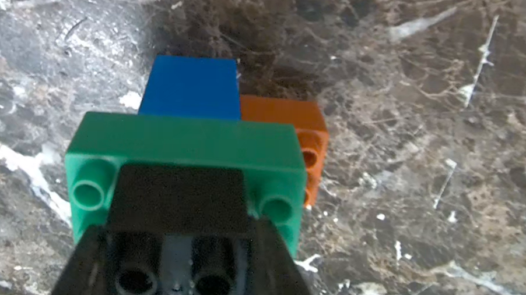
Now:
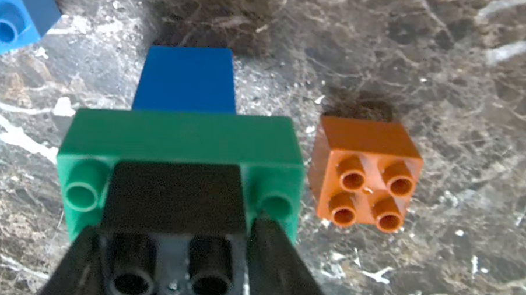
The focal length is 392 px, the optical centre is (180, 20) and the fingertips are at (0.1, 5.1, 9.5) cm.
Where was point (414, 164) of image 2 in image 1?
[331, 145]
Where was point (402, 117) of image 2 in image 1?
[316, 96]
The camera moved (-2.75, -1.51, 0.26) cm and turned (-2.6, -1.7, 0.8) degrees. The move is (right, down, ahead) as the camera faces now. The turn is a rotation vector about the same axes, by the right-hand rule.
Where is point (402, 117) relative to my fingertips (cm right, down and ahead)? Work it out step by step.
Same point in image 1: (316, 96)
Lens distortion: small
Corrected for the turn = (316, 96) rotated by (2.6, 1.7, -0.8) degrees = (329, 76)
Parallax in x = 329 - 402 = -73 px
Pixels from centre = 329 - 180 = 149 px
Depth = (focal length * move right - pixels from centre * move ahead) / parallax = (392 * (-2.75) - 149 * 0.26) / (-73) = (-1078 - 38.74) / (-73) = -1116.74 / (-73) = 15.3 cm
Right of the camera ≈ 8.6 cm
Down from the camera ≈ 3.5 cm
From the fingertips = (right, down, depth) - fingertips = (8.6, 3.5, 15.3) - (0.1, 5.1, 9.5) = (8.5, -1.6, 5.8) cm
Would closing now pinch that exact spot? no
